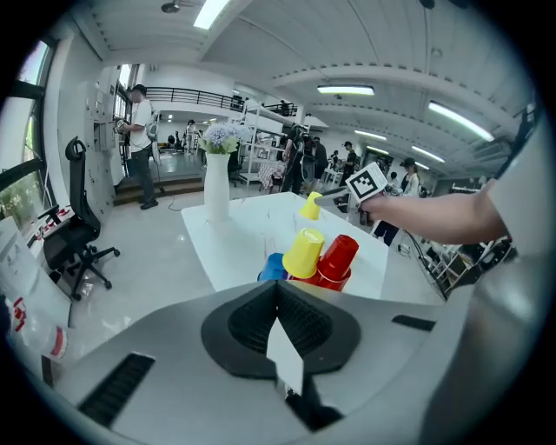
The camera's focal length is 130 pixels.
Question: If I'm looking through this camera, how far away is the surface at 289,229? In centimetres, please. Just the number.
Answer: 51.8

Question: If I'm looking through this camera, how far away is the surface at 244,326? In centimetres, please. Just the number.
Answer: 6.6

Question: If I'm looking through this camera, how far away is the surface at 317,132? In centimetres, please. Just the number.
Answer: 501.0

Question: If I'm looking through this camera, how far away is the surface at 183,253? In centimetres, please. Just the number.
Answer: 114.7

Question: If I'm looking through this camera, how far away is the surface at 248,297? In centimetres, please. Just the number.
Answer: 7.8

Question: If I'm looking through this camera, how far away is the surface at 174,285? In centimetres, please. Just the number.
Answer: 84.8

